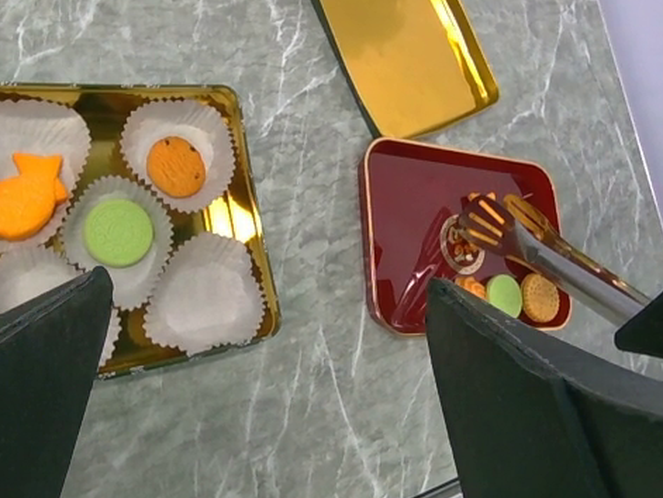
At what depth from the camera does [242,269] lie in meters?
0.38

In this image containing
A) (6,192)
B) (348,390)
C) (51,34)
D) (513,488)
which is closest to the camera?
(513,488)

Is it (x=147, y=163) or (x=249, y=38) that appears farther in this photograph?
(x=249, y=38)

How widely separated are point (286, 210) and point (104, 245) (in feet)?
0.48

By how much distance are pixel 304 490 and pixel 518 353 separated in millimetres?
344

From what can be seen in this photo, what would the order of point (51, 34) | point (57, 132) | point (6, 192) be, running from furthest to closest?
point (51, 34) > point (57, 132) > point (6, 192)

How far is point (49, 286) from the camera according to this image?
0.32m

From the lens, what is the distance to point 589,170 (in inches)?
25.81

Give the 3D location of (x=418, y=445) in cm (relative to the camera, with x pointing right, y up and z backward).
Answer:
(7.0, -15.8, -45.9)

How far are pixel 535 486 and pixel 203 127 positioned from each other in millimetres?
343

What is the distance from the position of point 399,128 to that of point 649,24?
0.48 meters

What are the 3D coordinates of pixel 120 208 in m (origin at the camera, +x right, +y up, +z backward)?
(-0.135, 0.026, -0.342)

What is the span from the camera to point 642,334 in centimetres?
38.5

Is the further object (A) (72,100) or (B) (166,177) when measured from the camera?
(B) (166,177)

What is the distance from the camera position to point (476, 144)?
55.9cm

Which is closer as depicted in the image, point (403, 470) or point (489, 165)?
point (403, 470)

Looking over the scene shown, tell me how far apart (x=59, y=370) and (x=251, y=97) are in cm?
34.7

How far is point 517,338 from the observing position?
103mm

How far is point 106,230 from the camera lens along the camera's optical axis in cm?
33.6

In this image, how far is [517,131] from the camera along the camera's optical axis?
0.60 metres

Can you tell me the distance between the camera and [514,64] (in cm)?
61.8

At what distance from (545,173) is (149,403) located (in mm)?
437

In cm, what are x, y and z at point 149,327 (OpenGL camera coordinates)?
(-11.1, -4.8, -33.2)
